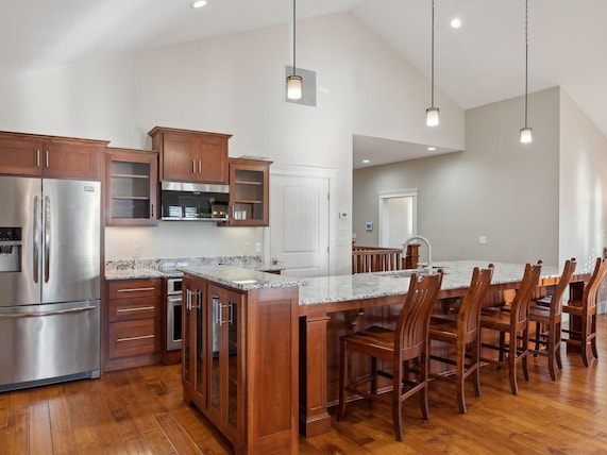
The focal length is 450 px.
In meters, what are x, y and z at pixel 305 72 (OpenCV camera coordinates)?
(0.03, -2.05, 5.97)

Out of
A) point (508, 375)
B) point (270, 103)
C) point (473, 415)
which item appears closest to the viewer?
point (473, 415)

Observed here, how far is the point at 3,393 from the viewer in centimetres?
367

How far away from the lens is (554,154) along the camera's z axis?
624cm

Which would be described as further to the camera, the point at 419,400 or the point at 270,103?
the point at 270,103

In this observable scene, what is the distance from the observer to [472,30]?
584 cm

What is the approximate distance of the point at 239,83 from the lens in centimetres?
546

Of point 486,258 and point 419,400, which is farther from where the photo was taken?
point 486,258

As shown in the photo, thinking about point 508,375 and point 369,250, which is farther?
point 369,250

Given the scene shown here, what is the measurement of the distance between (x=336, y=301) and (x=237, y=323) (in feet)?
2.25

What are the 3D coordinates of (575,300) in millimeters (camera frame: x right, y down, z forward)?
(2987, 799, 4931)

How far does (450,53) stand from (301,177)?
2823 millimetres

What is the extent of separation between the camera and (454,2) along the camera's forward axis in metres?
5.52

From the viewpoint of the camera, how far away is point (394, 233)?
31.1ft

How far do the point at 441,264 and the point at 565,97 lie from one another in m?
3.26

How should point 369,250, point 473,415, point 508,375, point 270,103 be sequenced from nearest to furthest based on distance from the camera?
point 473,415 < point 508,375 < point 270,103 < point 369,250

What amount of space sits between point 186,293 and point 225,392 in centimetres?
87

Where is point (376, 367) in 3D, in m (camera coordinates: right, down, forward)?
(0.55, 1.04, 3.36)

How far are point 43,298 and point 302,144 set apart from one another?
3.52 meters

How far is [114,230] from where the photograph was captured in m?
4.75

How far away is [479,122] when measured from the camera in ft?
23.9

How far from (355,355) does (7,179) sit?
3141 mm

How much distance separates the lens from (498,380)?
3910 millimetres
